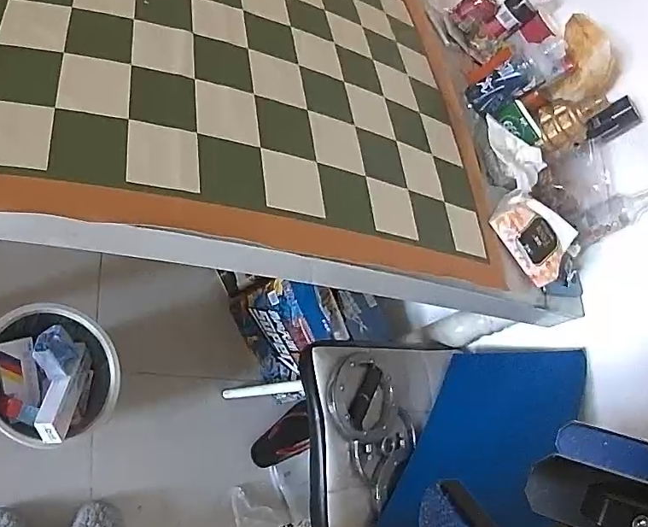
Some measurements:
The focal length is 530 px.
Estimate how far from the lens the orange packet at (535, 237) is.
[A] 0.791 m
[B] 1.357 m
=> [A] 0.791 m
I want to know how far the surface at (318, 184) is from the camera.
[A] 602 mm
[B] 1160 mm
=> [A] 602 mm
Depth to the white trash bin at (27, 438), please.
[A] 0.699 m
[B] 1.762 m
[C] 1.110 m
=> [A] 0.699 m
